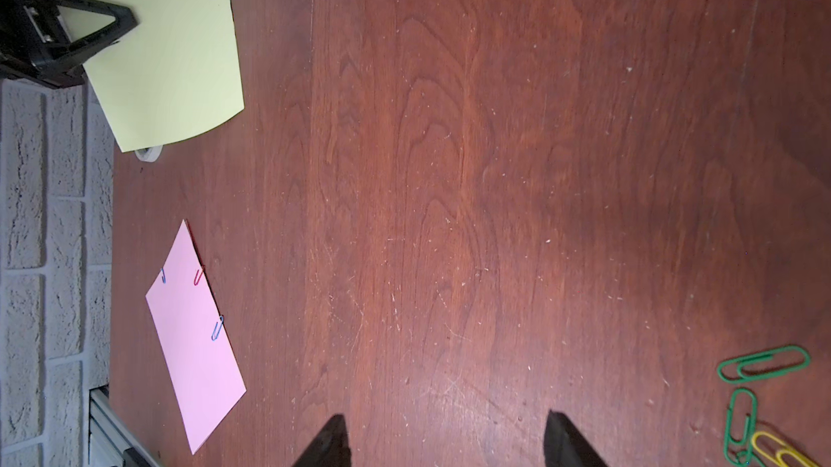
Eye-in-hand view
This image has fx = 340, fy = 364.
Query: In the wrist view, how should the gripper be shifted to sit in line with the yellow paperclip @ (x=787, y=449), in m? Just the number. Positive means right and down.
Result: +0.123, +0.032
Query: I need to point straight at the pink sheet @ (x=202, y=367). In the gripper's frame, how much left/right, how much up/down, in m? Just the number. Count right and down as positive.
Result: -0.271, +0.192
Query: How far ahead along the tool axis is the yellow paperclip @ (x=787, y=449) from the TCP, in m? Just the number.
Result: 0.018
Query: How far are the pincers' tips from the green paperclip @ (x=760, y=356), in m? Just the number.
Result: 0.123
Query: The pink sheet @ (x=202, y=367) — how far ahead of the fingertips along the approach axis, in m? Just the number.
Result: 0.209
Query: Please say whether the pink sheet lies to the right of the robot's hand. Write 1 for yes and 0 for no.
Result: 0
